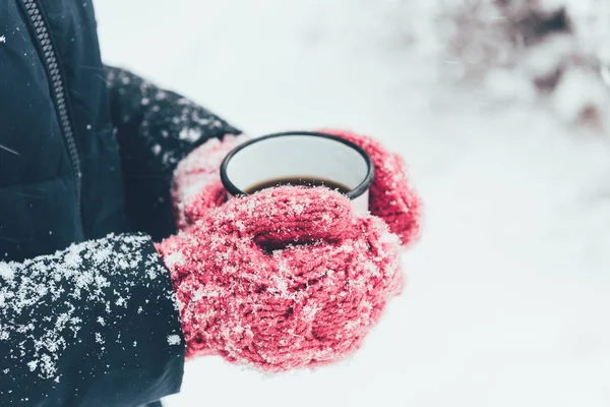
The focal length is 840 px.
What's the camera's distance to the pink knitted mitten at (282, 278)? I need it in centimetres.
=> 44.2 cm
What's the camera's distance to the jacket sleeve at (155, 143)? I need it in centimetres.
=> 61.6 cm
What's the camera's distance to the dark liquid in mug at (298, 183)? I need it in centimetres.
=> 53.5 cm
Quick one: is the pink knitted mitten at (282, 278) under 8.2 cm wide?
=> no
